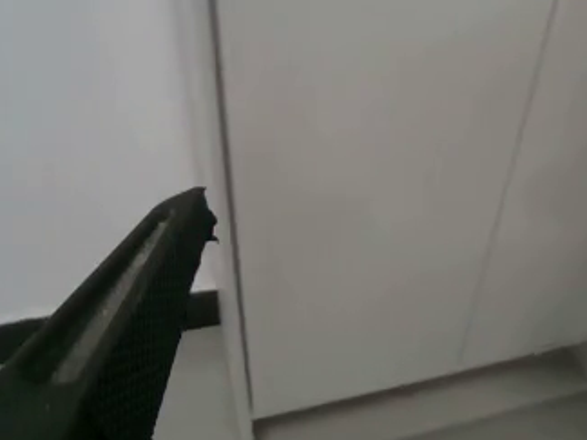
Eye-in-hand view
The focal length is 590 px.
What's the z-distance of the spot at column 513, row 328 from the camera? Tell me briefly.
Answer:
656 millimeters, roughly.
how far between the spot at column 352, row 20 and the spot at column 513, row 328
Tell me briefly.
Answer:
I get 439 millimeters.
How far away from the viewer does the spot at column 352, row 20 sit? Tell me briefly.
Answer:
About 374 millimeters.
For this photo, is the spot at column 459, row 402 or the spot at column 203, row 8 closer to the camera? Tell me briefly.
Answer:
The spot at column 203, row 8 is the nearer one.
